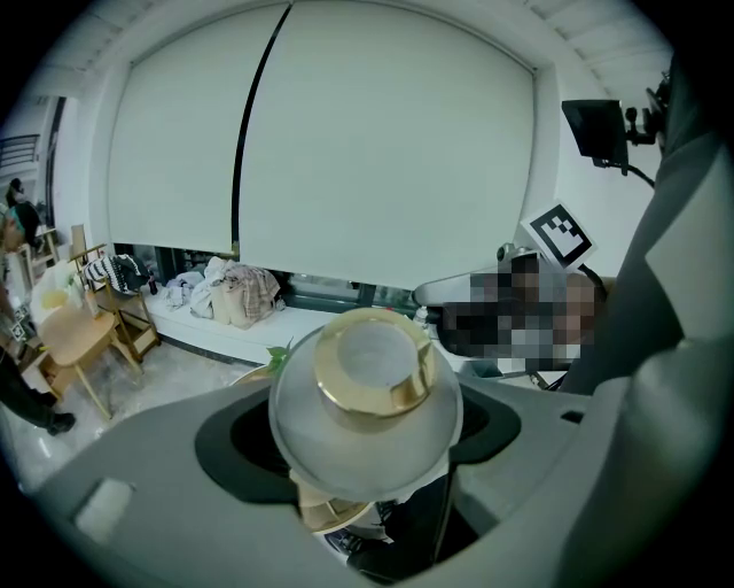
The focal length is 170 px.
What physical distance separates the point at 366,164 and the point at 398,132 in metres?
0.250

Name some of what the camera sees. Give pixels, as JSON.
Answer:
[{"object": "small container", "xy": [364, 397]}]

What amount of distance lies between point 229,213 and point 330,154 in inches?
25.51

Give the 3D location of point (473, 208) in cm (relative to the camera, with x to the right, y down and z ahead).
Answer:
(63.8, -49.5, 87.8)

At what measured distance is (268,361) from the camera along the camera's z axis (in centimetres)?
100.7

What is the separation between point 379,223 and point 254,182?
72.5 centimetres

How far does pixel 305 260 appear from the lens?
37.54 inches

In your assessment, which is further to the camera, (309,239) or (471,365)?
(471,365)

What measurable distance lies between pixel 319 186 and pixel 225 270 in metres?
0.709

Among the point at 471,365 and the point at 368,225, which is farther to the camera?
the point at 471,365

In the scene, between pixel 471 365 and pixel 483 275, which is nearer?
pixel 483 275

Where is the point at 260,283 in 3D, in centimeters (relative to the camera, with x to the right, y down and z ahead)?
(-59.3, -4.9, 89.8)

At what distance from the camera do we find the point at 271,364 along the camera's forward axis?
537mm

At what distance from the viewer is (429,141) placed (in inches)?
28.43

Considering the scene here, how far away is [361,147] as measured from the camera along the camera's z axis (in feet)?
2.387

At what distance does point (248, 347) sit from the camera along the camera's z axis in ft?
3.118

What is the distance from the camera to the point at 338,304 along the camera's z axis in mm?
1231

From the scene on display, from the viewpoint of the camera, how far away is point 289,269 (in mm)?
968
